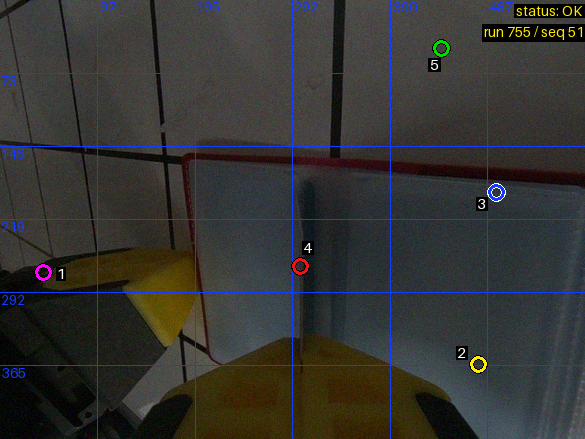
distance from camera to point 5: 0.091 meters.
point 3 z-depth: 0.083 meters.
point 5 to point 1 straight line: 0.179 meters.
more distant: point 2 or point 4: Point 4.
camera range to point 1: 0.161 meters.
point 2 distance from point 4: 0.058 meters.
